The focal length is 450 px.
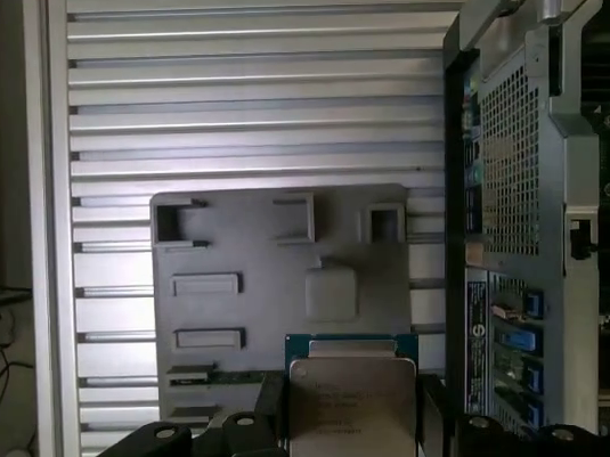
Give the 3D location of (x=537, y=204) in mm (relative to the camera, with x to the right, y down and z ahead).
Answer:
(125, -13, 238)

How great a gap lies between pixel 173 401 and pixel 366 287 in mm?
189

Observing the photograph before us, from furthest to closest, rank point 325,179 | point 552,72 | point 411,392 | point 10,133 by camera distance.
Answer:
point 10,133 → point 325,179 → point 552,72 → point 411,392

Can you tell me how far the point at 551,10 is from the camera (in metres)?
0.222

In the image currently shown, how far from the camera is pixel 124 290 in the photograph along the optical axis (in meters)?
0.389

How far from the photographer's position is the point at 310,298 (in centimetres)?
23.9

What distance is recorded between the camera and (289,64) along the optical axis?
0.388 m

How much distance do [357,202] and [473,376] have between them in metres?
0.172

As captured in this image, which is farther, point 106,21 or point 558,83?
point 106,21

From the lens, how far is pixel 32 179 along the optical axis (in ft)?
1.286

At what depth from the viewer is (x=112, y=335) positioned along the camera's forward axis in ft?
1.273

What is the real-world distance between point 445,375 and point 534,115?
0.226m

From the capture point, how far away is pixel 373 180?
38.3 cm

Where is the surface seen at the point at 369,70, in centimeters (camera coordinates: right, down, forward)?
(5.5, -13.4, 38.5)

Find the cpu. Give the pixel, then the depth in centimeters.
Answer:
(352, 407), 13.3 centimeters

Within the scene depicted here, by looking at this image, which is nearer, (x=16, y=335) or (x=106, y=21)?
(x=106, y=21)

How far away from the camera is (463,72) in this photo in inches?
14.05

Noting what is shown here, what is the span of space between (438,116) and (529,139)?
5.58 inches
